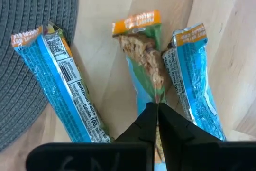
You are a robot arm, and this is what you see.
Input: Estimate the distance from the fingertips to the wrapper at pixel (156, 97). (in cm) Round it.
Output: 1
